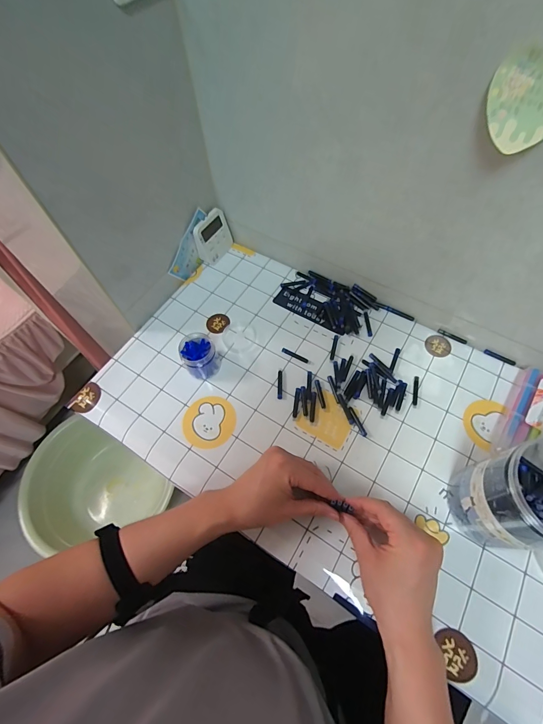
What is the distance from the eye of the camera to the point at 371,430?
48.3cm

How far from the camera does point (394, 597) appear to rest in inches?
12.78

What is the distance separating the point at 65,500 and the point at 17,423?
27.4 centimetres

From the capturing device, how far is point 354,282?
0.58 m

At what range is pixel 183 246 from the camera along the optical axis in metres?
0.59

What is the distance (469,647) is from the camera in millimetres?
370

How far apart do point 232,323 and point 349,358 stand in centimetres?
20.6

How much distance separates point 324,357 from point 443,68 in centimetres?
36.0

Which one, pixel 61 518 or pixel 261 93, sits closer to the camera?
pixel 261 93

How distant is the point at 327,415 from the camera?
49.6cm

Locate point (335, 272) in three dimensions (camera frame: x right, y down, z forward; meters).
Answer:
(0.115, -0.159, 0.595)

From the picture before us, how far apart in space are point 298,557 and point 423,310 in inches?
16.55

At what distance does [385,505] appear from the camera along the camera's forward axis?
36.6 cm

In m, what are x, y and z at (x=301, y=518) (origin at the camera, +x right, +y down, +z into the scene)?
(0.040, 0.201, 0.432)

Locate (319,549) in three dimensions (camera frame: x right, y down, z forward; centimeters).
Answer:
(6.1, 23.5, 42.2)

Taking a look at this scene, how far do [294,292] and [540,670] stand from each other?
1.905 ft

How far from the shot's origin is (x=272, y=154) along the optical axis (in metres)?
0.49

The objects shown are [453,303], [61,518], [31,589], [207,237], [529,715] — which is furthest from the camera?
[61,518]

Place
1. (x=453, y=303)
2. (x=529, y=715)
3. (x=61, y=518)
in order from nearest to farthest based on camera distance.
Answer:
(x=529, y=715) < (x=453, y=303) < (x=61, y=518)

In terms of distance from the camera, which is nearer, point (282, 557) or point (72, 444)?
point (282, 557)

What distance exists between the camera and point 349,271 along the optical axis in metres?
0.57

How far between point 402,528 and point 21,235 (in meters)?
1.20

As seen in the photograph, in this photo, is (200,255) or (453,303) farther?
(200,255)
